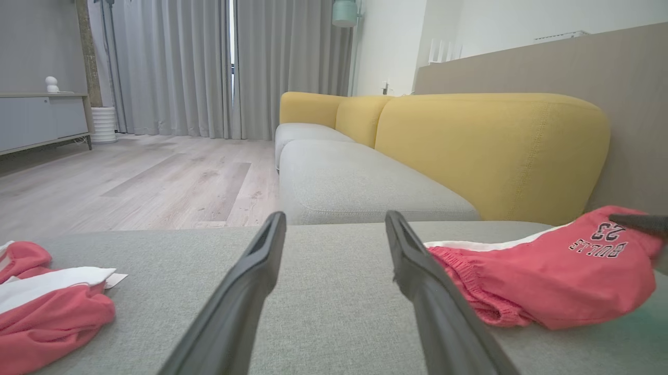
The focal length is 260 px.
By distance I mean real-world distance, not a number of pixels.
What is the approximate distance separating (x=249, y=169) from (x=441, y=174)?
1603 mm

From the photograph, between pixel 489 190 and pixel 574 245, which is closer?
pixel 574 245

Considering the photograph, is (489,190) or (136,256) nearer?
(136,256)

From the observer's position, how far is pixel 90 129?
226.2 cm

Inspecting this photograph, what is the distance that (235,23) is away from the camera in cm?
309.9

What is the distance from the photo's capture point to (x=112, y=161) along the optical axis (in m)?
2.019

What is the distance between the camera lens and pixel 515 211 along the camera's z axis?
72.4 cm

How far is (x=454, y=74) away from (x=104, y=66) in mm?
3839

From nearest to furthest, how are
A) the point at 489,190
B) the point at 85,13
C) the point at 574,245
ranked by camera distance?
the point at 574,245
the point at 489,190
the point at 85,13

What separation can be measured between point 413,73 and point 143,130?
3.374 meters

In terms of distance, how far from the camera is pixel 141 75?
3063mm

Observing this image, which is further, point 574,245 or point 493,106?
point 493,106

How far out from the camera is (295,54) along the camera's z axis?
11.041 feet

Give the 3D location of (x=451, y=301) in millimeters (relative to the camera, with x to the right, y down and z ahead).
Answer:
(30, 27, 65)

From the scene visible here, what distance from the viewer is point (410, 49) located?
1891 millimetres

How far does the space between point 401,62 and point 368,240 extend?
206.1 cm

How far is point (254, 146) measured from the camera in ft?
10.302

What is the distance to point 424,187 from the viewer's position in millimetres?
816

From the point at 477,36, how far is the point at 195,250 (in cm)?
202.3

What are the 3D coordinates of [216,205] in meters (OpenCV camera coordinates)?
(-0.656, 0.039, 1.419)

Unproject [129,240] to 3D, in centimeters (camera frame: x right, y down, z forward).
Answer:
(-29.9, 6.2, 36.2)

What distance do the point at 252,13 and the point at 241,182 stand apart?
2.579m

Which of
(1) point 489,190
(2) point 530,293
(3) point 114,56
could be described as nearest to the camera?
(2) point 530,293
